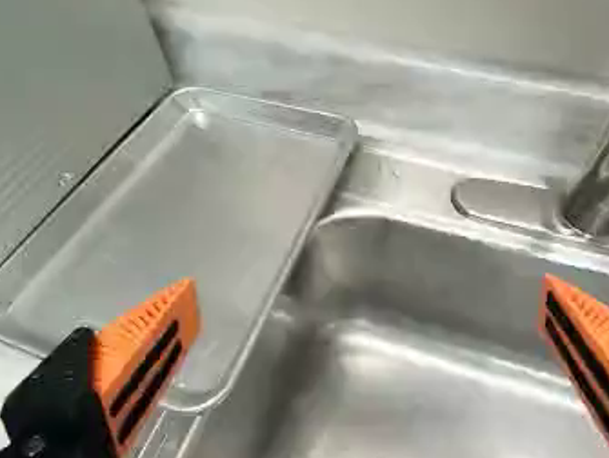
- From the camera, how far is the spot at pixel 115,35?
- around 0.412 m
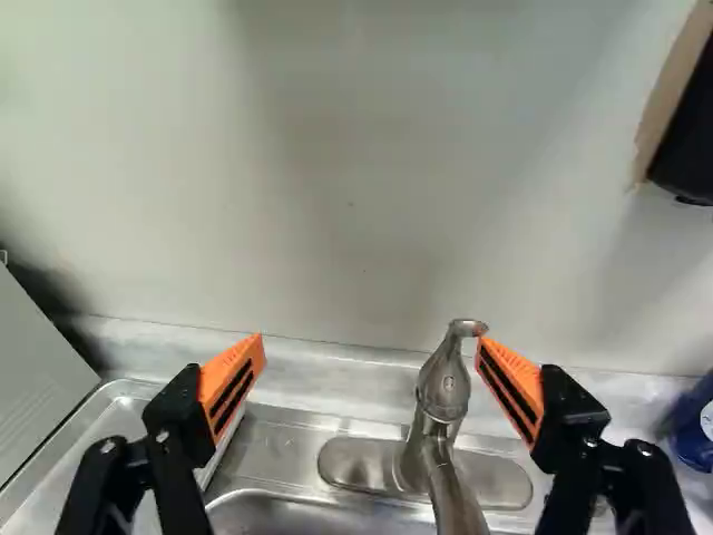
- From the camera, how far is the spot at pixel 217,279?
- around 0.318 m
